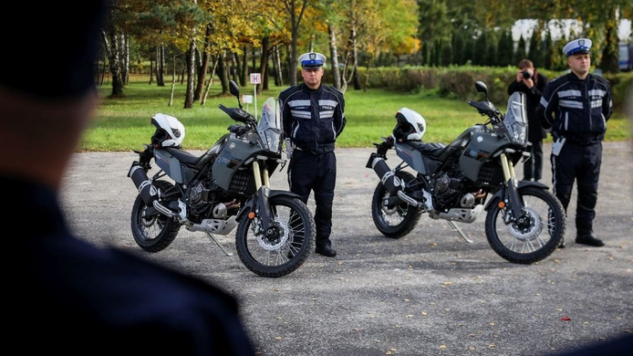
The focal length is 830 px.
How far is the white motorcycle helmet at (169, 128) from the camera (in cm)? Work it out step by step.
Edges: (153, 124), (183, 124)
Real size ≈ 28.2 cm
Size in the image = 183 − 153 = 30 px
Depth = focal length × real size ÷ size in the image = 830 × 28.2 ÷ 30 = 780.2 cm
